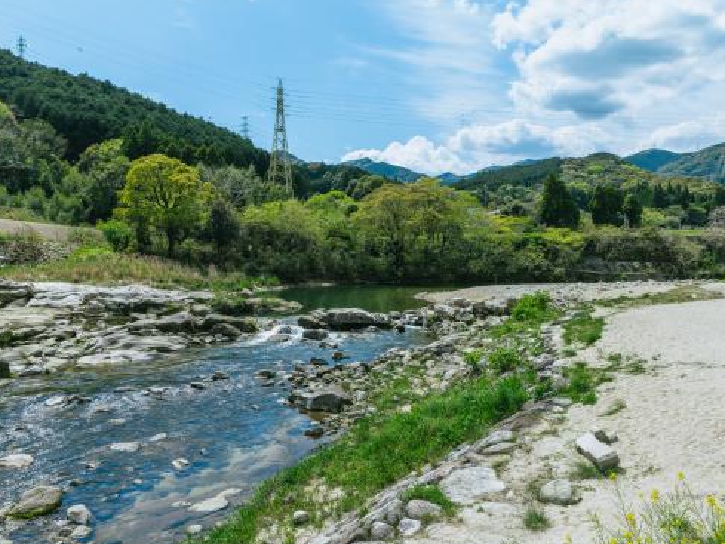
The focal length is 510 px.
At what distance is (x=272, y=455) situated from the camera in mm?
9409

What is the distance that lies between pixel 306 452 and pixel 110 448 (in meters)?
3.63

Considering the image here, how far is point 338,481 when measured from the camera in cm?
757

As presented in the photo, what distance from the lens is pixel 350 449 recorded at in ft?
28.3

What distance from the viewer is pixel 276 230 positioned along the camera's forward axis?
4338 cm

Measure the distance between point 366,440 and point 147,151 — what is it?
70.9 metres

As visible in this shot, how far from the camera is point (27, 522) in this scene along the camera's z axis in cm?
706

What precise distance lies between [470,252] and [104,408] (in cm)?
4137

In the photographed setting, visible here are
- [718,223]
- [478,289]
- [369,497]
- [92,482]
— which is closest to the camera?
[369,497]

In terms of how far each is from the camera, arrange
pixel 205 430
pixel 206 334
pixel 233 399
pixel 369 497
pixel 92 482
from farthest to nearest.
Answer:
pixel 206 334
pixel 233 399
pixel 205 430
pixel 92 482
pixel 369 497

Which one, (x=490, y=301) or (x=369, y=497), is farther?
(x=490, y=301)

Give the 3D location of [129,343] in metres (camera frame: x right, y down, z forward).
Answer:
(-7.97, 2.45, 17.68)

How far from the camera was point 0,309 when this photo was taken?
72.9 feet

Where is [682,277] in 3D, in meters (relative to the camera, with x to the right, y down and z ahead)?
(34.01, 0.65, 52.43)

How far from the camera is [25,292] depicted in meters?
24.1

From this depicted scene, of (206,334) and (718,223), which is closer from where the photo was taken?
(206,334)

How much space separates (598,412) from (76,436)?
9686 millimetres

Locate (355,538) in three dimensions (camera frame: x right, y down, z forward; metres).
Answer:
(-0.07, 2.74, 5.18)

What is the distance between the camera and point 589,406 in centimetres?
835

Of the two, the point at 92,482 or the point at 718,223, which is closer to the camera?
the point at 92,482

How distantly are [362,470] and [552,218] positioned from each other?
65.5m

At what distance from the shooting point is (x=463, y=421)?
8.51 metres

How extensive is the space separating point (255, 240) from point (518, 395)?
3605cm
